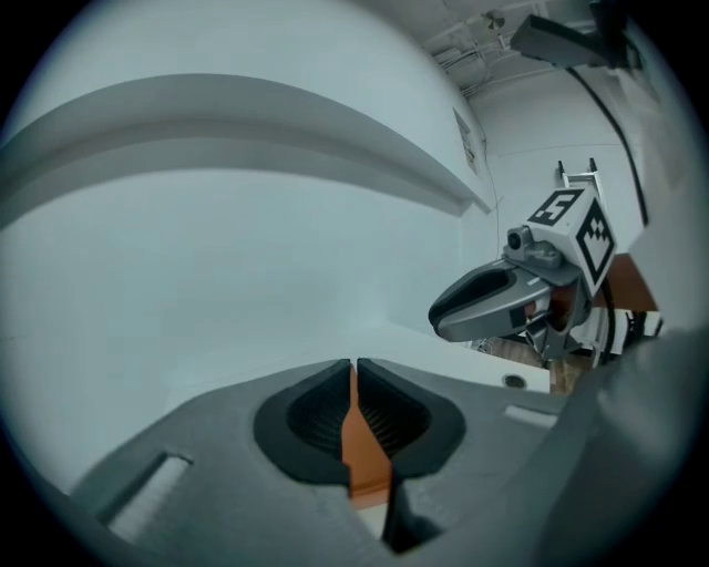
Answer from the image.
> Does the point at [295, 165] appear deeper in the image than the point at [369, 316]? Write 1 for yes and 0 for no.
0
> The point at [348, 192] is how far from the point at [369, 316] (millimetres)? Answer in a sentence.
A straight line from the point at [369, 316] to the point at [348, 192] would be 478 mm long.
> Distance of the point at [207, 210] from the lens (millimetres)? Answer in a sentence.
In this image, the depth of the point at [207, 210] is roughly 312 mm.
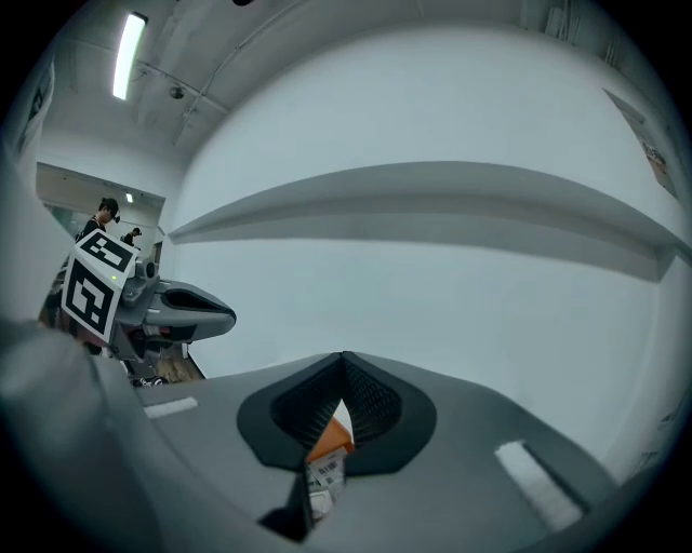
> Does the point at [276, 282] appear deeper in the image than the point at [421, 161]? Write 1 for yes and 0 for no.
1
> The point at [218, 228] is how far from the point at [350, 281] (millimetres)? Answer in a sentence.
A straight line from the point at [350, 281] to the point at [218, 228] would be 1211 mm long.
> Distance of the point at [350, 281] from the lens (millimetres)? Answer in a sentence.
In this image, the depth of the point at [350, 281] is roughly 538 mm.
